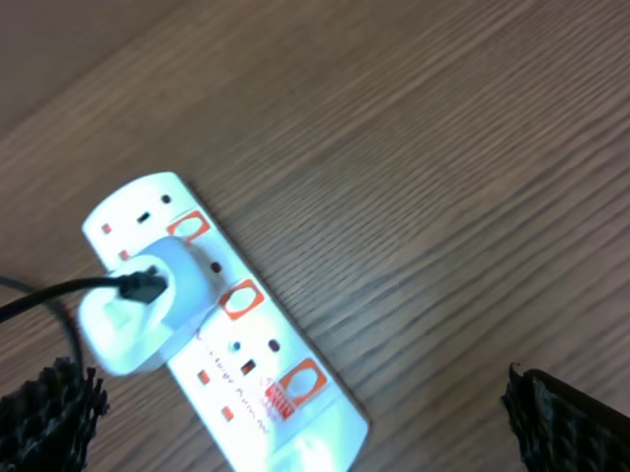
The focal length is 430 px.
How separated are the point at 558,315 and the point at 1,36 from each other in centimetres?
45.5

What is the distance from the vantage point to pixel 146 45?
1.037 ft

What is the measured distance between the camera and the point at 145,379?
0.830 ft

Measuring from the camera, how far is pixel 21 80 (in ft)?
1.07

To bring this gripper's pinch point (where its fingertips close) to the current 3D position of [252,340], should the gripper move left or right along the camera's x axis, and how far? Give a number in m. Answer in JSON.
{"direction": "left", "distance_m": 0.031}

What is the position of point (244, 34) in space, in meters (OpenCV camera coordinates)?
(-0.050, -0.145, 0.304)

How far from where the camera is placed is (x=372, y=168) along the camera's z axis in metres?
0.26

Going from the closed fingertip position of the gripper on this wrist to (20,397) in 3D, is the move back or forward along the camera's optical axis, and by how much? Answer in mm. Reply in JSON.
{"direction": "back", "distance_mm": 21}

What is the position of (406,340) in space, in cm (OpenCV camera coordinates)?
(5.0, 5.7, 23.3)

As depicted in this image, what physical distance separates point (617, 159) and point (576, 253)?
0.199 ft

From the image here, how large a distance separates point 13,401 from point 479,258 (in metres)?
0.22

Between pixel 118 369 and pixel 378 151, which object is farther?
pixel 378 151

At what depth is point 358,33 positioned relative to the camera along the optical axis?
28.8 cm

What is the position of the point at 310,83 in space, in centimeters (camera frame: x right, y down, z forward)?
(-0.3, -10.2, 28.5)

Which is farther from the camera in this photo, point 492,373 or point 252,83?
point 252,83

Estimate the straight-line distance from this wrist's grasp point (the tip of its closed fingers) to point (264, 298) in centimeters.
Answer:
14.1

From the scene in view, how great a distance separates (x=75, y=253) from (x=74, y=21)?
0.640ft

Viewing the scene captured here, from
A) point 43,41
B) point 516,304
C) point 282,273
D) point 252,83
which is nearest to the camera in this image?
point 516,304

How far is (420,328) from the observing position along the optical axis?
0.767ft

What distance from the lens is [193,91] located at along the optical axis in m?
0.30

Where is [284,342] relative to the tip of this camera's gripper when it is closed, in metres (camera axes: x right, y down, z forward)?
(-0.015, 0.021, 0.127)

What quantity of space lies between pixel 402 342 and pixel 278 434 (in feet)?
0.26

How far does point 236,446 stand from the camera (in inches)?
8.33

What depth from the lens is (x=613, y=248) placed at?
0.23m

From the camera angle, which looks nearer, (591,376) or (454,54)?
(591,376)

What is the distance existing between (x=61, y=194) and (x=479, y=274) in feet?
0.92

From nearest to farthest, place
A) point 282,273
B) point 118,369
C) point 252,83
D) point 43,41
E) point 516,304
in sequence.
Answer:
point 118,369
point 516,304
point 282,273
point 252,83
point 43,41
